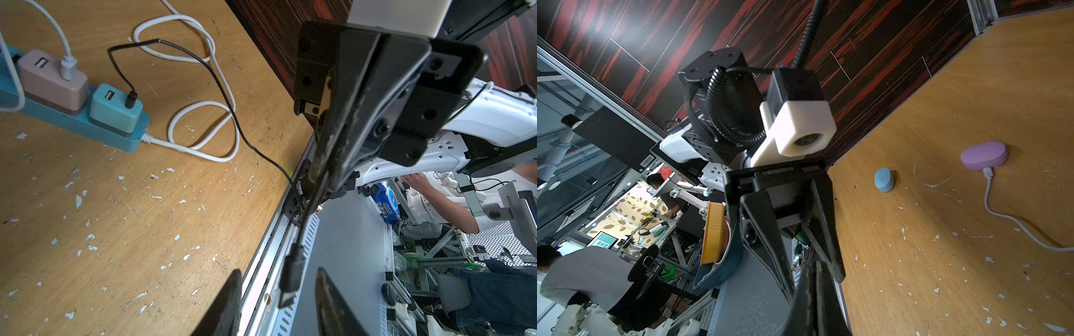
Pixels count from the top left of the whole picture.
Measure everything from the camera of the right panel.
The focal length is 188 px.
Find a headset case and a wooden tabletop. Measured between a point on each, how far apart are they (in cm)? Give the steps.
Headset case: at (883, 180), depth ≈ 44.6 cm
Wooden tabletop: at (973, 87), depth ≈ 45.4 cm
Difference in the image plane ≈ 30.3 cm
Depth difference = 45.4 − 44.6 = 0.8 cm
Total distance = √(difference in the image plane² + depth difference²) = √(30.3² + 0.8²) = 30.3 cm
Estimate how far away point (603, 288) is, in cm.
163.4
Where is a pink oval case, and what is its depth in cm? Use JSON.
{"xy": [983, 155], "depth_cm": 31.7}
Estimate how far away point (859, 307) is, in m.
0.333
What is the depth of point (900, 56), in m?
0.633
